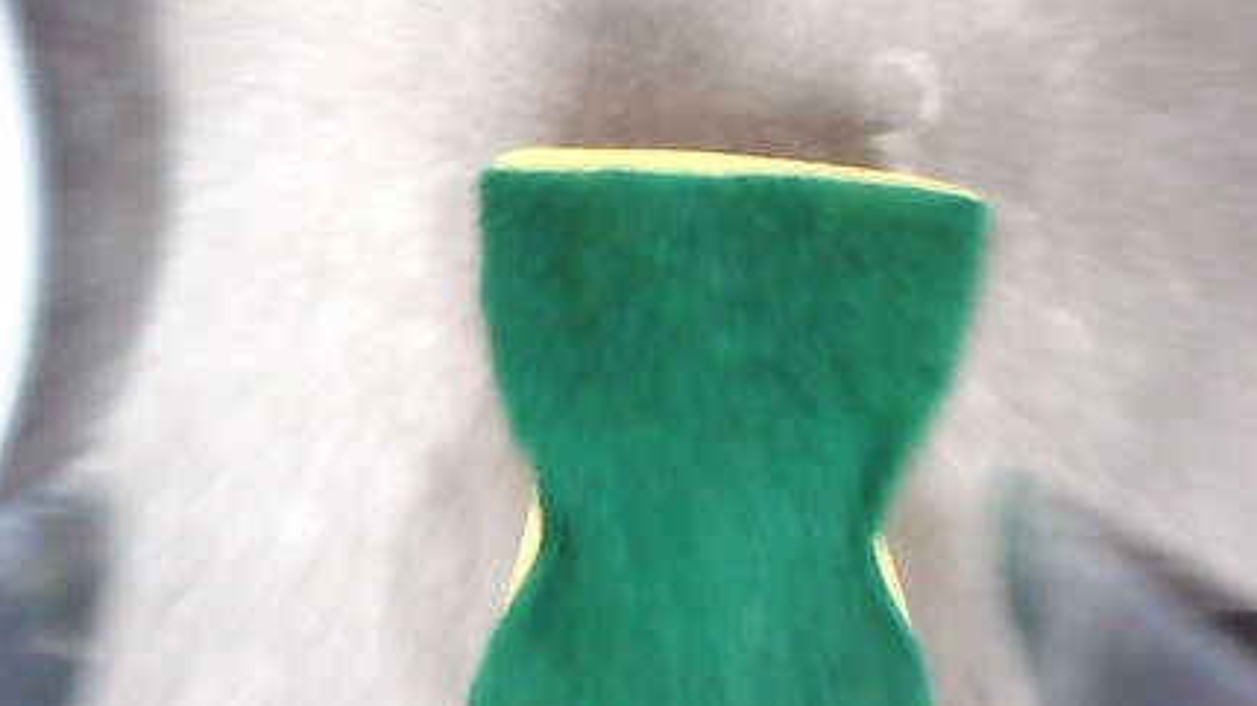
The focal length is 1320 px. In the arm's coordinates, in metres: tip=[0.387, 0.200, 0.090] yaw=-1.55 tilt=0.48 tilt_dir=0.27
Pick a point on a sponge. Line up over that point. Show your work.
Sponge: pixel (728, 335)
Spot straight below the gripper: (592, 477)
Error right in the image ≈ 0.017 m
Error up in the image ≈ 0.019 m
Image right, in the arm's axes = (cos(yaw), sin(yaw)) = (cos(-1.55), sin(-1.55)) = (0.021, -1.000)
Image up, in the arm's axes = (-sin(yaw), cos(yaw)) = (1.000, 0.021)
Move = error right × image right + error up × image up = 0.017 × (0.021, -1.000) + 0.019 × (1.000, 0.021) = (0.019, -0.017) m
Goal = tip + move = (0.387, 0.200) + (0.019, -0.017) = (0.406, 0.183) m
Distance to move = √(0.019² + (-0.017)²) = 0.025 m
Lined up already (within 0.02 m)? 0.025 ≥ 0.02, so no
